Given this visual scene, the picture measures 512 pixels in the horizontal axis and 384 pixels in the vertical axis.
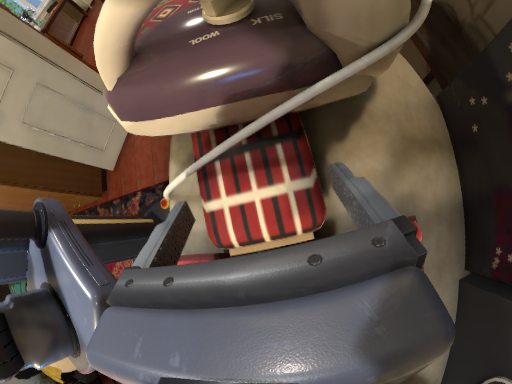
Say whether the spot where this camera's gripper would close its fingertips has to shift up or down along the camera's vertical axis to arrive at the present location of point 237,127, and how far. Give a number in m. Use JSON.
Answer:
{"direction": "up", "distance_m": 0.053}

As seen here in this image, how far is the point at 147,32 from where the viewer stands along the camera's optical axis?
115mm

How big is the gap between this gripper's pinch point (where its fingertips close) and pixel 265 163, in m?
0.024

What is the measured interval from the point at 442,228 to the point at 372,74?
16.5 cm

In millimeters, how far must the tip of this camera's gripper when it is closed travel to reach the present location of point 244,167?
23

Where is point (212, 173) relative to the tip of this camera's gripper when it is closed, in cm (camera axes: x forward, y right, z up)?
(0.8, -3.6, 1.6)

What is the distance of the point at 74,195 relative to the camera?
3.159ft

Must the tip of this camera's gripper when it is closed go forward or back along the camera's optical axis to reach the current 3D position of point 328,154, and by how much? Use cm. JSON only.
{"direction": "forward", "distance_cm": 2.7}

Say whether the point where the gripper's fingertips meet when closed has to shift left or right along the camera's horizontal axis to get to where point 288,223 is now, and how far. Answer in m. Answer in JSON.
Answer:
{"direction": "right", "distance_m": 0.022}

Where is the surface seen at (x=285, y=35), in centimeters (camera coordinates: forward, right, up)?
(9.5, 1.7, 8.8)

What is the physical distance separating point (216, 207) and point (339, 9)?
15.4 centimetres

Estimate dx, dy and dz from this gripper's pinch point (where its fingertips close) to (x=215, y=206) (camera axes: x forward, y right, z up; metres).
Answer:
(0.005, -0.033, -0.010)

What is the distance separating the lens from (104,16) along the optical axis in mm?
66

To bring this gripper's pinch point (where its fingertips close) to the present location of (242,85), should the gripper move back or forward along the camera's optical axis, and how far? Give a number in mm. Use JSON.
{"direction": "back", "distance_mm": 39}

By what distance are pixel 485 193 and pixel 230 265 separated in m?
0.230

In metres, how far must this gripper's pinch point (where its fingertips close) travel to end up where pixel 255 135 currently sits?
0.046

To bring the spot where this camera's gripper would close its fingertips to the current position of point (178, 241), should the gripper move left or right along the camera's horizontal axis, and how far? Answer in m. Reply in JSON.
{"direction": "left", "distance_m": 0.054}

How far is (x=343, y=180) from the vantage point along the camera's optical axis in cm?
11.8

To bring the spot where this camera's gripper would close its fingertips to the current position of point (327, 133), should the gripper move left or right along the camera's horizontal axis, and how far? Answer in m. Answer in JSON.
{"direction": "right", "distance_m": 0.066}

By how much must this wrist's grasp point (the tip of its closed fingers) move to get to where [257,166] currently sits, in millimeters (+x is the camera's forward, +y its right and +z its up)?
(2, 0, 21)
